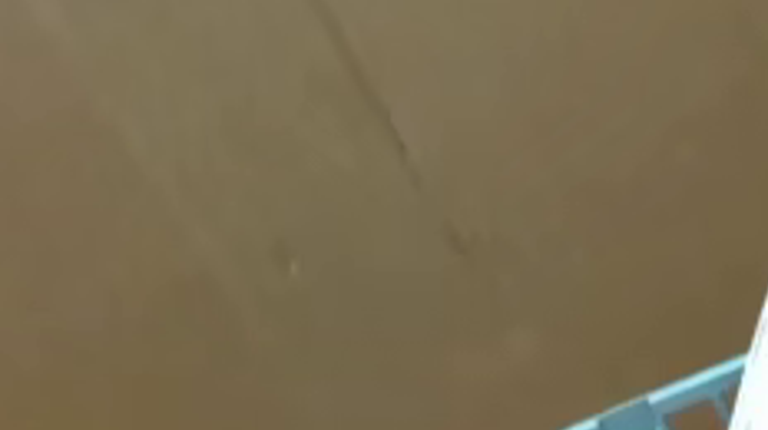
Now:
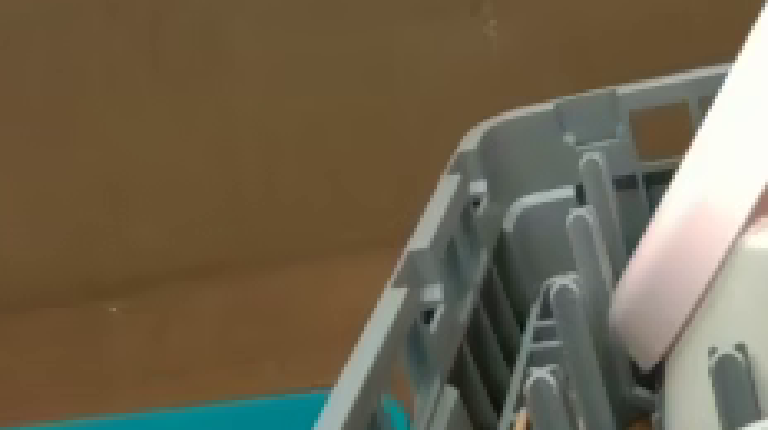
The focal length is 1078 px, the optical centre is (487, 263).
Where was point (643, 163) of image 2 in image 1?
out of view
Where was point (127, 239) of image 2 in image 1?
out of view
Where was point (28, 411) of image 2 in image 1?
out of view
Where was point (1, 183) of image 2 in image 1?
out of view
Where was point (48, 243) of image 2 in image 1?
out of view
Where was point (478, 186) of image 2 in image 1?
out of view
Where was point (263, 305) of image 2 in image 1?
out of view
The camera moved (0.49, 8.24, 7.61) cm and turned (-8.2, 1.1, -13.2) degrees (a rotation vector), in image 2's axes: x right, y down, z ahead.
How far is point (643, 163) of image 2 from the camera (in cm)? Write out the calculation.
Same point in image 1: out of view, so can't triangulate
Depth ≈ 47.9 cm
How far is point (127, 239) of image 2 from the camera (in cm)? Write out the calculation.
Same point in image 1: out of view, so can't triangulate
Depth ≈ 71.1 cm
